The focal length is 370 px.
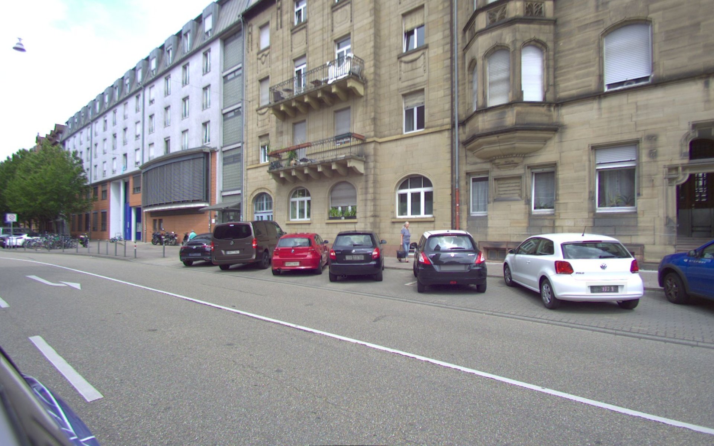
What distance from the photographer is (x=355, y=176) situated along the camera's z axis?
59.0ft

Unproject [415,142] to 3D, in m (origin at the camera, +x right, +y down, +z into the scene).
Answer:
(2.81, -3.39, 16.32)

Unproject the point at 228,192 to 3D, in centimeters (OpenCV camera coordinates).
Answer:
(-889, -207, 2692)

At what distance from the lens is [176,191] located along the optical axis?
98.0 feet

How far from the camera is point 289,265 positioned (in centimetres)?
1230

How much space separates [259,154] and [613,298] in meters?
21.4

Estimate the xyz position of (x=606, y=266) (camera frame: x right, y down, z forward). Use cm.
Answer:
(469, 80, 682)

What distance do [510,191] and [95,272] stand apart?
16062 millimetres

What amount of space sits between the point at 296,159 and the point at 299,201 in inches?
101

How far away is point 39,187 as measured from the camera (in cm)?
4103

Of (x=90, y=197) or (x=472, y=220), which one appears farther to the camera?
(x=90, y=197)

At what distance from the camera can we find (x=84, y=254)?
86.6 ft

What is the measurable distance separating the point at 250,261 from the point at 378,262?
18.0 ft

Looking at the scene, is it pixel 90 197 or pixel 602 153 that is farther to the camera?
pixel 90 197

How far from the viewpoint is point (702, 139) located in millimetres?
12258

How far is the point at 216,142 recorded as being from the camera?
27830mm

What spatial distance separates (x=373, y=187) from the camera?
1728cm

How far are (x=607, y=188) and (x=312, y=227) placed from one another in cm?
1313

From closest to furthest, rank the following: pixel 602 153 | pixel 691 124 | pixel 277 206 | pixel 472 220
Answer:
pixel 691 124 < pixel 602 153 < pixel 472 220 < pixel 277 206

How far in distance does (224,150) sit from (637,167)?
24.6m

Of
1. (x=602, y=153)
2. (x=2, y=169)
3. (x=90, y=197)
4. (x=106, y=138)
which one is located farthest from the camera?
(x=2, y=169)

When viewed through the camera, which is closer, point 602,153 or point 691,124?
point 691,124

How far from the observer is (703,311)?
6.92 m
